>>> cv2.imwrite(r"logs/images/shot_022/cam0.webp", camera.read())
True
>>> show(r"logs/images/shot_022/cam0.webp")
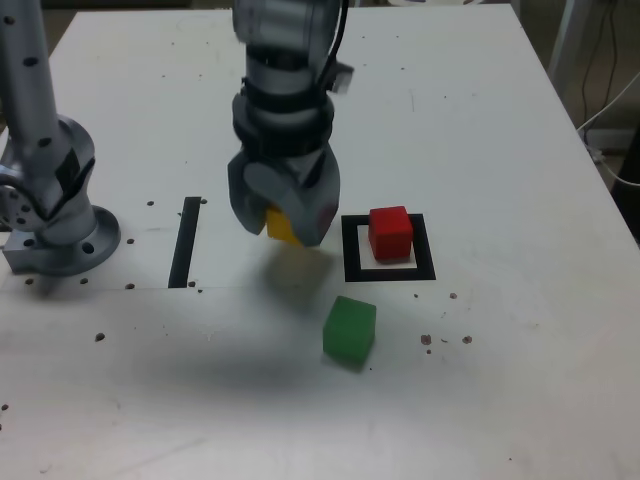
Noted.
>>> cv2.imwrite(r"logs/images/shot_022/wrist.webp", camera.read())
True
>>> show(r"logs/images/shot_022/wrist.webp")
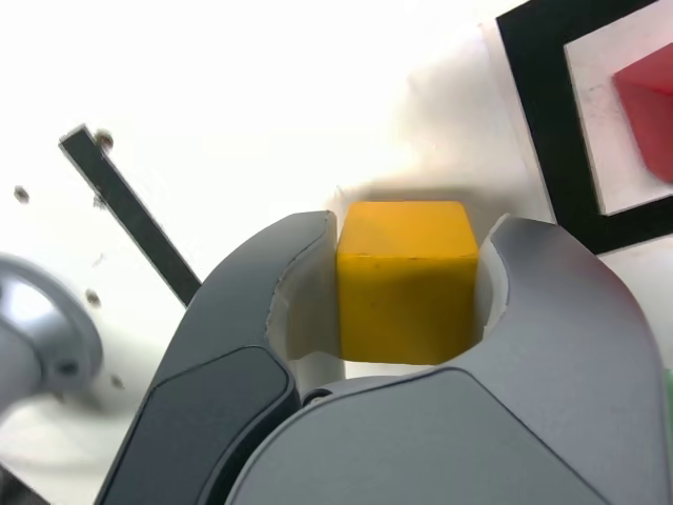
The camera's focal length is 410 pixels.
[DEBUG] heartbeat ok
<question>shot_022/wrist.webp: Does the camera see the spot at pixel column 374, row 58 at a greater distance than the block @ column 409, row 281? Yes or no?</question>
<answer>Yes</answer>
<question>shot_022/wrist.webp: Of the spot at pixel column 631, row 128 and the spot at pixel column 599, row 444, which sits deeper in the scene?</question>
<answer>The spot at pixel column 631, row 128</answer>
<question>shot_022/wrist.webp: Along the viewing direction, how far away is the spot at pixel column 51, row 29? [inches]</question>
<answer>6.6 inches</answer>
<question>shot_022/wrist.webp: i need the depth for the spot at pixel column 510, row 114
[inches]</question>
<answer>6.1 inches</answer>
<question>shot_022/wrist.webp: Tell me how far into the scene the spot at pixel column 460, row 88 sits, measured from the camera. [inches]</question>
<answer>6.0 inches</answer>
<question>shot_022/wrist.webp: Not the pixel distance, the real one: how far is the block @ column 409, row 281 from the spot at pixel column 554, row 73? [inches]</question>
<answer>3.8 inches</answer>
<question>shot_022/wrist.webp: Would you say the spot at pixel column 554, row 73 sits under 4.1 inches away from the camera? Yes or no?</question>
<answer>No</answer>
